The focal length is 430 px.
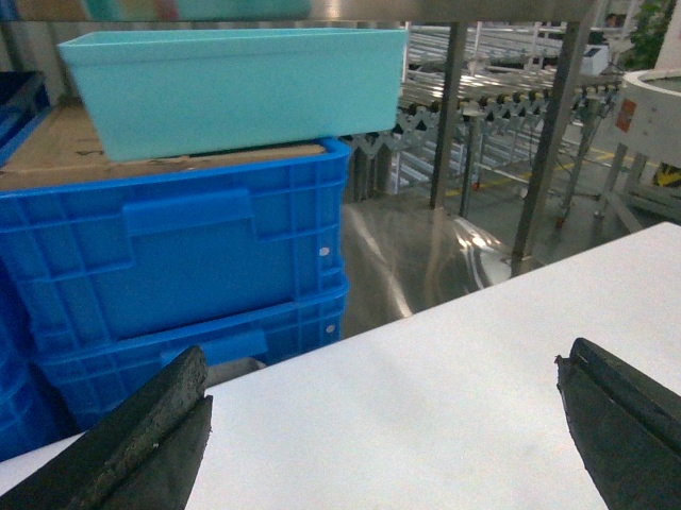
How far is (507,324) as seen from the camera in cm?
53.8

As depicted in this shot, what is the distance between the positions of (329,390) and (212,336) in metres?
0.15

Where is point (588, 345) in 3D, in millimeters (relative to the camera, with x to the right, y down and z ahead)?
(53, 18, 95)

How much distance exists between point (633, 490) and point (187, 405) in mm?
87

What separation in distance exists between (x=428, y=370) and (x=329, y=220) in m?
0.20

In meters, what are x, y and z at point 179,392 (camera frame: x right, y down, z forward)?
(-0.034, 0.026, 0.086)

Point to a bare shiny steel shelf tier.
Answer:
(425,255)

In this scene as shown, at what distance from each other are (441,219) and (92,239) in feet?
3.42

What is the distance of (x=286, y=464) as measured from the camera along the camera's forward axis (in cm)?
36.6

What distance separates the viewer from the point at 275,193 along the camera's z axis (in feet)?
1.45

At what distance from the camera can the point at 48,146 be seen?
454 mm

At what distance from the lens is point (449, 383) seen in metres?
0.45

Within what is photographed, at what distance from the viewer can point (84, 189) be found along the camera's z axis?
13.90 inches

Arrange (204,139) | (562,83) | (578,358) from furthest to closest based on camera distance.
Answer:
(562,83) > (204,139) > (578,358)

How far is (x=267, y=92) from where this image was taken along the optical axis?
45.2 centimetres

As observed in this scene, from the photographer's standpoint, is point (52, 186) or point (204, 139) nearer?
point (52, 186)

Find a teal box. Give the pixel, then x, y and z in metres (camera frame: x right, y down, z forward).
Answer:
(234, 85), at (-0.118, -0.182, 0.436)

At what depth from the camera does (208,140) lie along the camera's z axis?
1.482 feet

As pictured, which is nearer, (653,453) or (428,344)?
(653,453)
